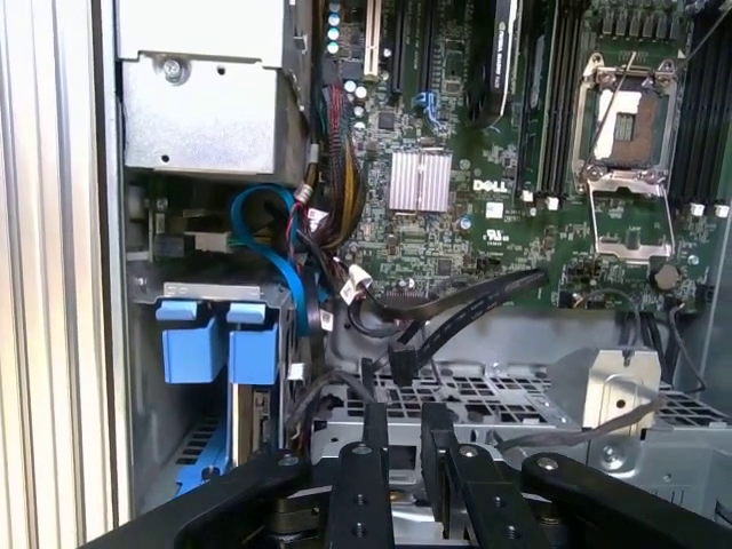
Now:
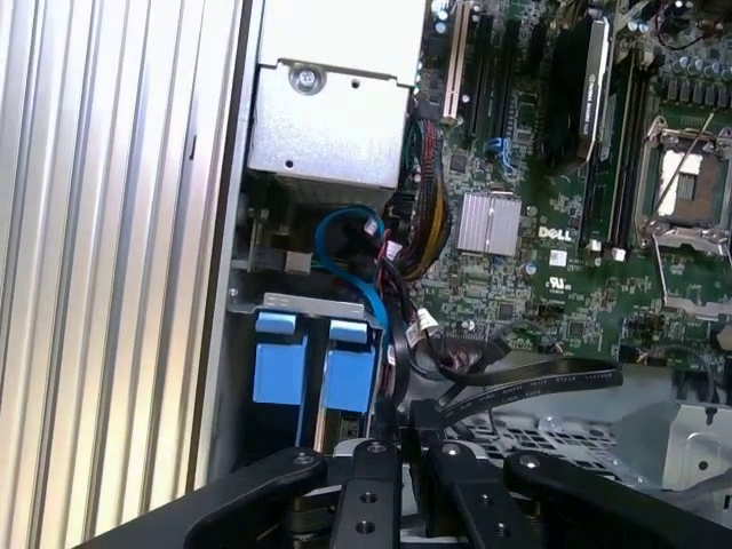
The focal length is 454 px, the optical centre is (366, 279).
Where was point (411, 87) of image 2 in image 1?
[280, 67]
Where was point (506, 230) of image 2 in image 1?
[437, 187]
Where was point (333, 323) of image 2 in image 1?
[232, 306]
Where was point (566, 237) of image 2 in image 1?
[502, 188]
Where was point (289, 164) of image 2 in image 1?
[165, 158]
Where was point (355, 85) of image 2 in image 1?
[221, 71]
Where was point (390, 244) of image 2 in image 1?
[315, 212]
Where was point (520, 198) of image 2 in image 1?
[452, 152]
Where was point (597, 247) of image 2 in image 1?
[529, 198]
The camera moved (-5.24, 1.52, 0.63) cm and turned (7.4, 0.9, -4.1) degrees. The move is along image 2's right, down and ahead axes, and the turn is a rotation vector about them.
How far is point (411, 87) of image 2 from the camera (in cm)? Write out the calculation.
Same point in image 1: (280, 67)
Lens distortion: small
Without the rotation = (280, 67) rotated by (-7.4, -0.9, 4.1) degrees = (290, 129)
Disparity in x = 290 - 411 = -121 px
Pixels from centre = 290 - 366 = -76 px
Depth = (focal length * move right - pixels from centre * move ahead) / disparity = (454 * (-5.24) - (-76) * 0.63) / (-121) = (-2378.96 - (-47.88)) / (-121) = -2331.08 / (-121) = 19.3 cm
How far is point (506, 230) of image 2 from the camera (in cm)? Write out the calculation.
Same point in image 1: (437, 187)
Lens distortion: small
Without the rotation = (437, 187) rotated by (-7.4, -0.9, 4.1) degrees = (433, 252)
Disparity in x = 433 - 506 = -73 px
Pixels from centre = 433 - 366 = 67 px
Depth = (focal length * move right - pixels from centre * move ahead) / disparity = (454 * (-5.24) - 67 * 0.63) / (-73) = (-2378.96 - 42.21) / (-73) = -2421.17 / (-73) = 33.2 cm
